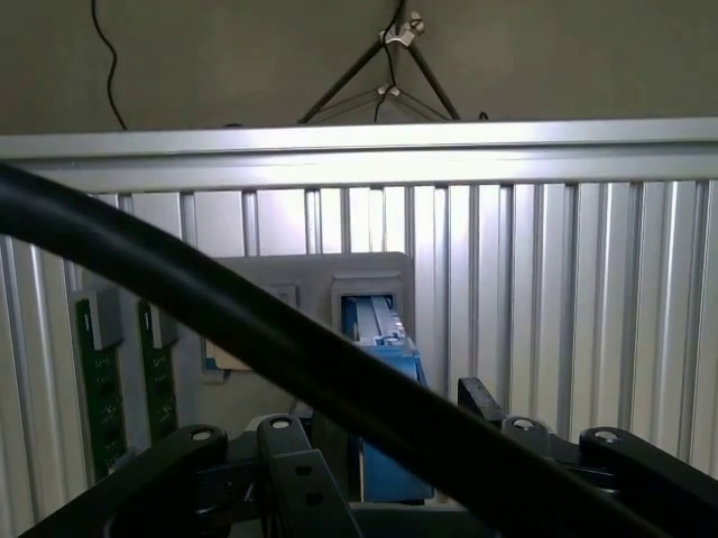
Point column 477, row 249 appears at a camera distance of 27.7 cm.
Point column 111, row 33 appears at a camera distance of 106.4 cm.
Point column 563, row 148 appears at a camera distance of 27.1 cm.
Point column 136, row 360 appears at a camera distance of 28.3 cm.
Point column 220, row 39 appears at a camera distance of 106.2 cm.
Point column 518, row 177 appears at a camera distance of 27.2 cm.
